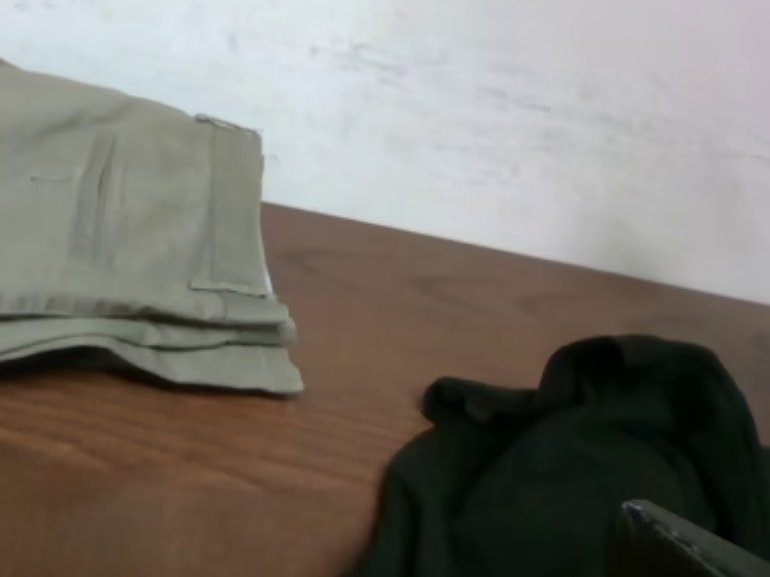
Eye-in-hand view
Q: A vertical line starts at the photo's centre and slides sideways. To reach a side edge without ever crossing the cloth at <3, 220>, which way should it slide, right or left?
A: Right.
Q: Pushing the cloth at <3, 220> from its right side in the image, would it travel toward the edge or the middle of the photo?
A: The edge.
